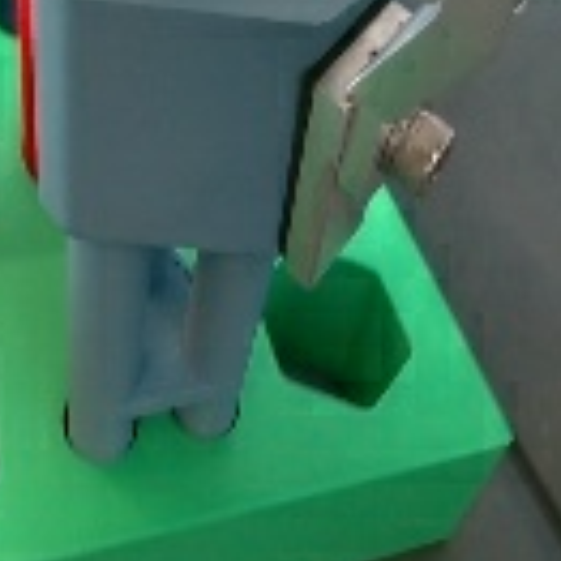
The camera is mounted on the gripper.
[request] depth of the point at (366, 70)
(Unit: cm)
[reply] 10.3
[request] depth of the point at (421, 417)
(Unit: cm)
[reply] 22.0
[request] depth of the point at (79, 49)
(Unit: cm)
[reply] 9.6
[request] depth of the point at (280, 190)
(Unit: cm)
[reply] 12.1
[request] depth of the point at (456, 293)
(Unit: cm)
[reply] 30.7
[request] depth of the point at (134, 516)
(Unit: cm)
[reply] 17.8
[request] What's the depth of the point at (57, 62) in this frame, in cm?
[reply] 9.9
